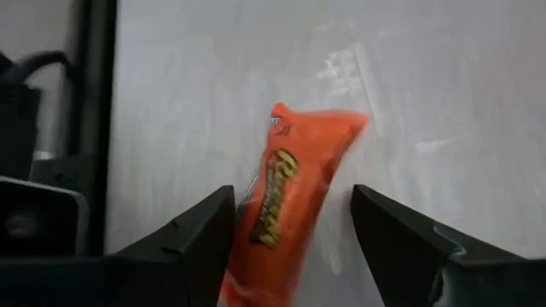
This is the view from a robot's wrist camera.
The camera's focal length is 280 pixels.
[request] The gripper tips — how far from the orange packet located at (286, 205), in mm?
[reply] 18 millimeters
